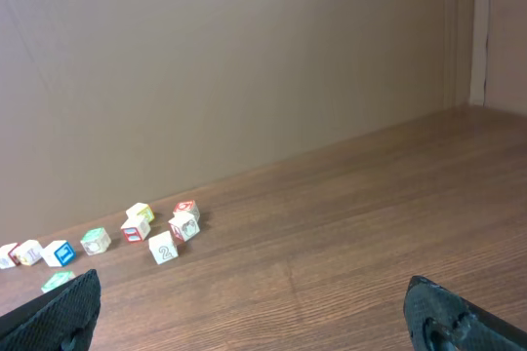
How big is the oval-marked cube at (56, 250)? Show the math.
Real size ≈ 4.3 cm
Edges: (51, 242), (65, 264)
Apparent size = √((65 - 51)² + (264 - 242)²) = 26 px
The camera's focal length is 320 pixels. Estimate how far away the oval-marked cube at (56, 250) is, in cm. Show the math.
Depth = focal length · real size / apparent size = 320 · 4.3 / 26 = 52.9 cm
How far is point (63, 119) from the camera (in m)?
0.545
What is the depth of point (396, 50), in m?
0.589
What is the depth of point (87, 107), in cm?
54.3
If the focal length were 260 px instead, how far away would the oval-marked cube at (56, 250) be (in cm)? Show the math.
Depth = focal length · real size / apparent size = 260 · 4.3 / 26 = 43.0 cm
